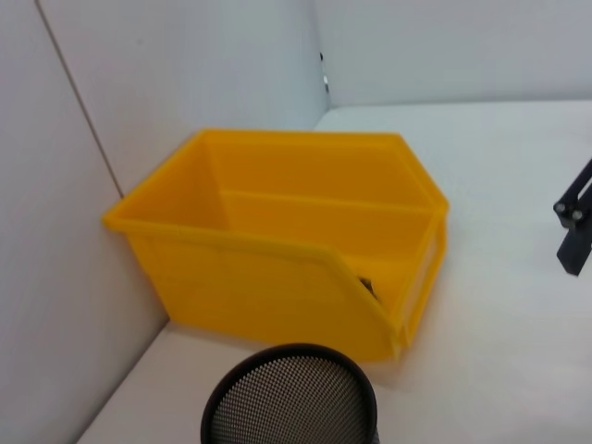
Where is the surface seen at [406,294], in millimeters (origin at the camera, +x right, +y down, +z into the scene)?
(76, 46, 369)

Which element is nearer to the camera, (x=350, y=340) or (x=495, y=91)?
(x=350, y=340)

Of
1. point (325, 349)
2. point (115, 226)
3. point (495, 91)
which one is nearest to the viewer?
point (325, 349)

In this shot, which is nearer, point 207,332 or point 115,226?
point 115,226

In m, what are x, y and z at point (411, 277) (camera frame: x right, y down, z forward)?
(0.082, 0.036, 0.380)

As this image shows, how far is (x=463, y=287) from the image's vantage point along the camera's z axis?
1.476 feet

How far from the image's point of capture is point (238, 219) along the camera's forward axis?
1.764 feet

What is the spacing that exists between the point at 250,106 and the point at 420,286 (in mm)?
291

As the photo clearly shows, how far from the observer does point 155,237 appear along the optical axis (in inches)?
15.96

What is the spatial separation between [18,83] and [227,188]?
213 mm

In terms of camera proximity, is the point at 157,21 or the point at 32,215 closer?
the point at 32,215

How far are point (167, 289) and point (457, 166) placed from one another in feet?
1.071

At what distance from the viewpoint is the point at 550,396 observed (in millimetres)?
358

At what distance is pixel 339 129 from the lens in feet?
2.362

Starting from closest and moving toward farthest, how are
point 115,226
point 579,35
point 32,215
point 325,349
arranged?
point 325,349 → point 32,215 → point 115,226 → point 579,35

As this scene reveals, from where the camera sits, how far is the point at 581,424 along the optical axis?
338mm

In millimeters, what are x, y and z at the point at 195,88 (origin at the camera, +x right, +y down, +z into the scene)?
(-84, -122, 506)

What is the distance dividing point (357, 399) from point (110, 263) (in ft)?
0.768

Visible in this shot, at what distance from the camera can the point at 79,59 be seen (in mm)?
384

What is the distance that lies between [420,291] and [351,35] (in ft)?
1.393

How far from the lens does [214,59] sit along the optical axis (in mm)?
527

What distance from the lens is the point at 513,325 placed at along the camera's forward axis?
0.409 m

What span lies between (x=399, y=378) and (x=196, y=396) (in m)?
0.148
